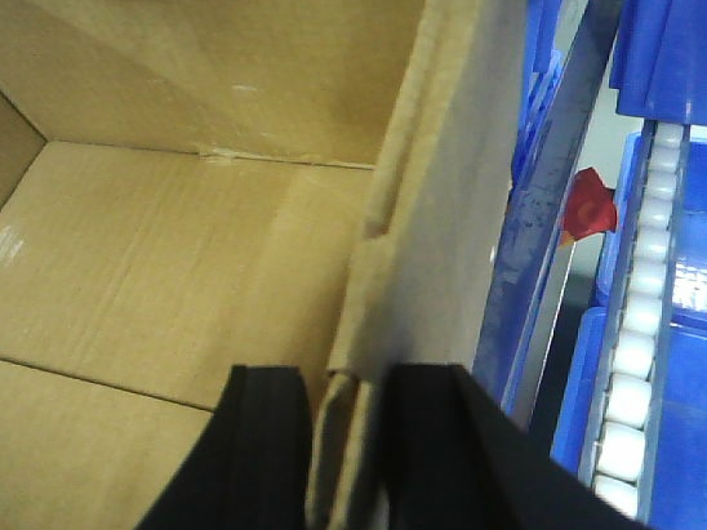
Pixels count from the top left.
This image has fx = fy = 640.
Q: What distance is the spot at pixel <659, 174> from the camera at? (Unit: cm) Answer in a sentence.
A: Along the camera's viewing axis, the spot at pixel <659, 174> is 57.2 centimetres out.
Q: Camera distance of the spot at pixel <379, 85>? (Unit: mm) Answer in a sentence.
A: The z-distance from the camera to the spot at pixel <379, 85> is 288 millimetres.
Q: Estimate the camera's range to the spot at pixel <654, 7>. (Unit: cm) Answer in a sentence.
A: The distance between the lens and the spot at pixel <654, 7> is 49.5 centimetres.
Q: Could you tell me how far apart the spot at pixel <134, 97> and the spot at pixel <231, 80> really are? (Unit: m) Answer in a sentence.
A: The segment joining the spot at pixel <134, 97> and the spot at pixel <231, 80> has a length of 0.070 metres.
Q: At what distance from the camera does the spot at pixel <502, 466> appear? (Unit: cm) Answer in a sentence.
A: Along the camera's viewing axis, the spot at pixel <502, 466> is 8.1 centimetres out.
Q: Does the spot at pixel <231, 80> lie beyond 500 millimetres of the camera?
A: nope
